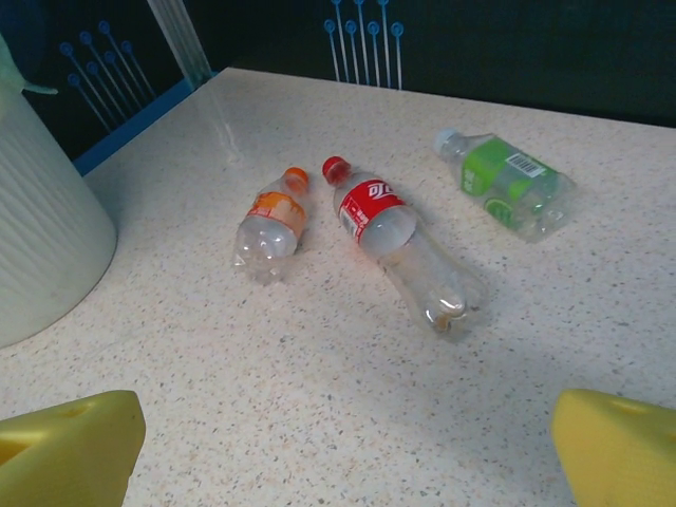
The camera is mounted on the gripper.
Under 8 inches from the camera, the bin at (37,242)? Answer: No
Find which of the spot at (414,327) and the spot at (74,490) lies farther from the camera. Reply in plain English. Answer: Of the spot at (414,327) and the spot at (74,490), the more remote from the camera is the spot at (414,327).
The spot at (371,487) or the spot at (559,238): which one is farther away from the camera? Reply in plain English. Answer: Comparing how far the spot at (371,487) and the spot at (559,238) are from the camera, the farther is the spot at (559,238).
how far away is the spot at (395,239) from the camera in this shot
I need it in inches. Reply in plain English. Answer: The spot at (395,239) is at a depth of 14.8 inches.
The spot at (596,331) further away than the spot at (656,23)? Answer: No
